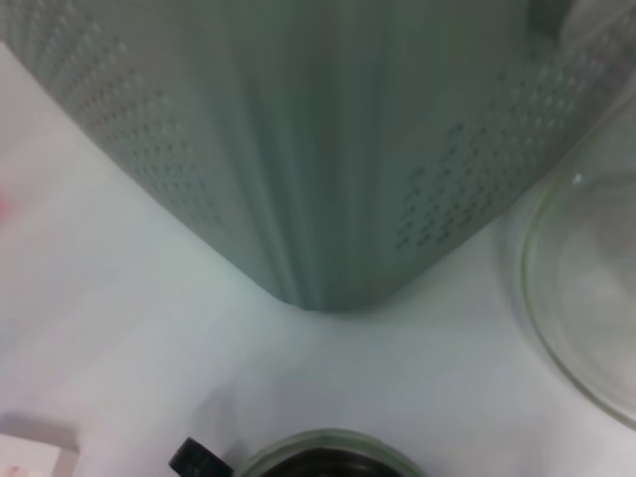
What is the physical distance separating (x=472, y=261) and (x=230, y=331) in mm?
104

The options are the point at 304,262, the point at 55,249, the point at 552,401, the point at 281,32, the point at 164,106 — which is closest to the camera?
the point at 281,32

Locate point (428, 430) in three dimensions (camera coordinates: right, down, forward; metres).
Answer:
(0.039, 0.070, 0.223)

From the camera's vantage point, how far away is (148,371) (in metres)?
0.24

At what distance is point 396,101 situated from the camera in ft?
0.38

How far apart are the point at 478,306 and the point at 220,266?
0.356 feet

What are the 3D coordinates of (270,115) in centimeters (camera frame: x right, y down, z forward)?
(-1.0, -2.3, 11.2)

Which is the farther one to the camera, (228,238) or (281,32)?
(228,238)

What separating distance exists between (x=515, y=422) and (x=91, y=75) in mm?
182

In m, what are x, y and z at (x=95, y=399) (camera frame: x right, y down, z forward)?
(-0.089, 0.062, 0.236)

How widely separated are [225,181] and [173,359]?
0.380ft

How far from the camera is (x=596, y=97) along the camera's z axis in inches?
8.35

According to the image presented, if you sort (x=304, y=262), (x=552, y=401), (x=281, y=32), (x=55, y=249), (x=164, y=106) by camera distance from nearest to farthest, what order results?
(x=281, y=32)
(x=164, y=106)
(x=304, y=262)
(x=552, y=401)
(x=55, y=249)

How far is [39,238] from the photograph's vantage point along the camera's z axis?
10.66 inches

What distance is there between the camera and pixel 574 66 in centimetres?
16.4

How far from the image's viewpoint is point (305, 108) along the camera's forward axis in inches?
4.29

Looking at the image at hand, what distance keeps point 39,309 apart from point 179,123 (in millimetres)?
155

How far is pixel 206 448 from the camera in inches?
8.33

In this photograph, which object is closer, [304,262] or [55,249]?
[304,262]

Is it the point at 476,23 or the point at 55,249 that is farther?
the point at 55,249

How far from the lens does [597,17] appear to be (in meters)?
0.14

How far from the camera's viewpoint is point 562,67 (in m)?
0.16

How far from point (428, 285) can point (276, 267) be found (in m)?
0.08
